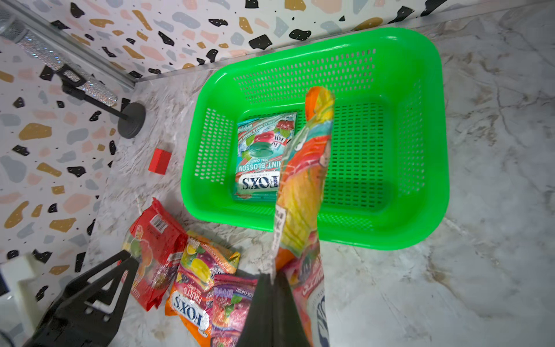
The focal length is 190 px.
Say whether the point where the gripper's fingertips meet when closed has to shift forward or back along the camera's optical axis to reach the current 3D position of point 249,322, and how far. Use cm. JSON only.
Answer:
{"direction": "back", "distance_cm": 3.1}

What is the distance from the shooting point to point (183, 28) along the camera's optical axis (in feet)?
1.55

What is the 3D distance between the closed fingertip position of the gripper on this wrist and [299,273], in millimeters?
13

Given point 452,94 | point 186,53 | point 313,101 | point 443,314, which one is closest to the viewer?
point 313,101

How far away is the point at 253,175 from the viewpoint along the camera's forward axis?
0.36m

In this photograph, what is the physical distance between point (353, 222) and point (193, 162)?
0.929ft

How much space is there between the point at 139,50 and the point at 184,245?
1.756 feet

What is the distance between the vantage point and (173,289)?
39.6 centimetres

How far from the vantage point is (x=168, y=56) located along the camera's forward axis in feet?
1.86

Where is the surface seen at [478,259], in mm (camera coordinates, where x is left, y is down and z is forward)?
(-261, 103, 247)

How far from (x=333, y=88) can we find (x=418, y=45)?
0.425ft

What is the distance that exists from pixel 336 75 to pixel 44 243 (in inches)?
33.53

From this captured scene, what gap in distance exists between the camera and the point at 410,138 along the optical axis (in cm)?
25.9

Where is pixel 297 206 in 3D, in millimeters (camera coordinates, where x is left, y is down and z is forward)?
(-11, 15, 92)

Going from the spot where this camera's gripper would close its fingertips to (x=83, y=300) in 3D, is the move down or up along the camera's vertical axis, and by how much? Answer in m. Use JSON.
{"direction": "down", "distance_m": 0.087}

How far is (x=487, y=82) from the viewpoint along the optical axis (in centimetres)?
28.2

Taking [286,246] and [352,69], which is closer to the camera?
[286,246]

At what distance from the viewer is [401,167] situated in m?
0.28

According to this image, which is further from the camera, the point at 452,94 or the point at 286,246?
the point at 452,94

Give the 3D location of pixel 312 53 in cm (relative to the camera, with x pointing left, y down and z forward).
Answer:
(-6.0, -17.2, 30.1)

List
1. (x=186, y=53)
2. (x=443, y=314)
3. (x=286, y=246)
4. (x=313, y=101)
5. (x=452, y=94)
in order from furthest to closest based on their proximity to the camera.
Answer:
(x=186, y=53) > (x=452, y=94) > (x=443, y=314) > (x=313, y=101) > (x=286, y=246)

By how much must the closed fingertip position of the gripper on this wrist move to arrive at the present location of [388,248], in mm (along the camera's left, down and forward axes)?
(-121, 25, 112)

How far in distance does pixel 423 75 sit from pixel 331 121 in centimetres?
21.6

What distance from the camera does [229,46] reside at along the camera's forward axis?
50.3cm

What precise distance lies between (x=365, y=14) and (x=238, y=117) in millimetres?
312

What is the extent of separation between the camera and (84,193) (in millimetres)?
616
